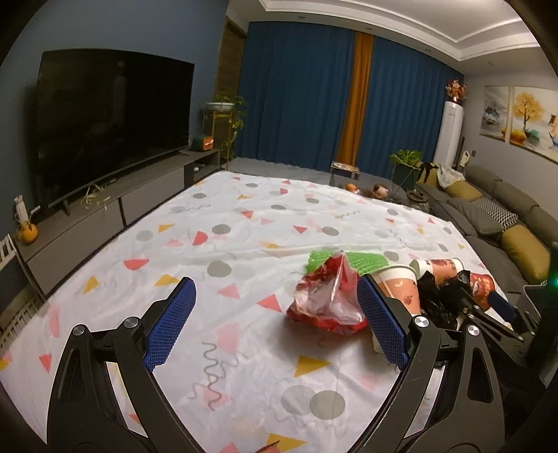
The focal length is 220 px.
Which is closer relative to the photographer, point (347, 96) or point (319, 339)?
point (319, 339)

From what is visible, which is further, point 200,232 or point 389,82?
point 389,82

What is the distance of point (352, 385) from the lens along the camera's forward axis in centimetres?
14.5

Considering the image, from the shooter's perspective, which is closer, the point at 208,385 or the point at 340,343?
the point at 208,385

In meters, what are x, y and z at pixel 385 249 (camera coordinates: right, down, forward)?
(0.198, 0.050, 0.351)

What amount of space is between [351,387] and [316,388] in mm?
34

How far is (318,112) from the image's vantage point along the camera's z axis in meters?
2.792

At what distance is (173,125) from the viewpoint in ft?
4.982

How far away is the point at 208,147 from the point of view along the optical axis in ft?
6.317

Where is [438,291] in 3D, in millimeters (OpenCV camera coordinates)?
(192, 82, 189)

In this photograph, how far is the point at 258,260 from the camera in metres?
0.293

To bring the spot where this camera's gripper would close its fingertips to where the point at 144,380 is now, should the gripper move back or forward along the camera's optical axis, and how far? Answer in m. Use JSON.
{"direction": "back", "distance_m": 0.090}

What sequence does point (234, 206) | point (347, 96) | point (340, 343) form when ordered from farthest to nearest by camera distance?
point (347, 96)
point (234, 206)
point (340, 343)

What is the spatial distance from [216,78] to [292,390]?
9.359 ft

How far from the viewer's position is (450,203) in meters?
1.585

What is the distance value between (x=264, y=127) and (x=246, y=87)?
72.7 centimetres

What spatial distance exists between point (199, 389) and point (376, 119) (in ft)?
11.121

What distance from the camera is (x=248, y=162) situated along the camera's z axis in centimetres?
314.7

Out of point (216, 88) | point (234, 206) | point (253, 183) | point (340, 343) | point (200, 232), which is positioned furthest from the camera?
point (216, 88)

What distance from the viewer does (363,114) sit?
8.731 ft

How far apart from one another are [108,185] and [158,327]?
1419mm

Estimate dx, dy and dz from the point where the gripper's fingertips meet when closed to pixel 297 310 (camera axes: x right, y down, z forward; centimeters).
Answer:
(1.9, 4.5, 5.0)

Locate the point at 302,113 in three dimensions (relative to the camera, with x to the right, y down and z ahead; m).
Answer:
(0.380, -1.608, 2.852)

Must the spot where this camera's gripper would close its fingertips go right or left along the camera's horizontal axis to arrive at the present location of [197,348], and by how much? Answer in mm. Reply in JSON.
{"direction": "left", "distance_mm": 75}

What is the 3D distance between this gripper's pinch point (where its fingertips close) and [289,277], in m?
0.145

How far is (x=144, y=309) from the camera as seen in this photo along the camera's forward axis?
0.189m

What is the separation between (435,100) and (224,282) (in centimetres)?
376.3
